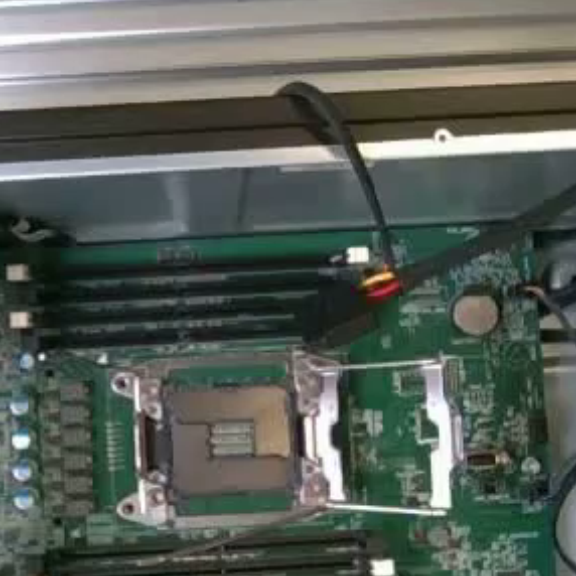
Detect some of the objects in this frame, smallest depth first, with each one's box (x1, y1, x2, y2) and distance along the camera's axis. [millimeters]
- black power cable: [278, 81, 397, 270], 204 mm
- black RAM slot: [36, 274, 342, 306], 353 mm
- black RAM slot: [44, 254, 344, 282], 354 mm
- black RAM slot: [34, 298, 302, 334], 354 mm
- black RAM slot: [40, 318, 298, 350], 355 mm
- black RAM slot: [38, 310, 296, 340], 355 mm

